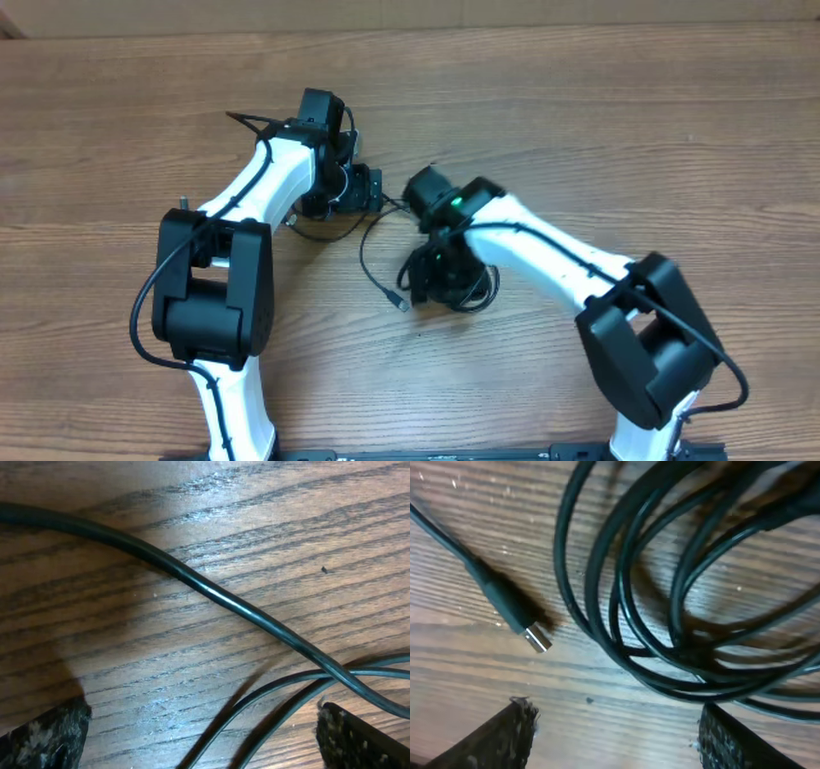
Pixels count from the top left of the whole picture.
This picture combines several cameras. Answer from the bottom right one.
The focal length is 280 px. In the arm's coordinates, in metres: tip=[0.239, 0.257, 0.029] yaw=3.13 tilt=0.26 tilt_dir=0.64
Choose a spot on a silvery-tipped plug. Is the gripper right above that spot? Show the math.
Silvery-tipped plug: pixel (534, 638)
Spot straight below the gripper: (632, 665)
Error right in the image ≈ -0.046 m
Error up in the image ≈ 0.002 m
Image right, in the arm's axes = (cos(yaw), sin(yaw)) = (cos(3.13), sin(3.13)) = (-1.000, 0.012)
Image up, in the arm's axes = (-sin(yaw), cos(yaw)) = (-0.012, -1.000)
Move = error right · image right + error up · image up = -0.046 · (-1.000, 0.012) + 0.002 · (-0.012, -1.000) = (0.046, -0.003) m
Target = tip + move = (0.239, 0.257) + (0.046, -0.003) = (0.285, 0.254) m
Length of the move = √(0.046² + (-0.003)²) = 0.046 m
Lined up (within 0.02 m)? 0.046 ≥ 0.02, so no
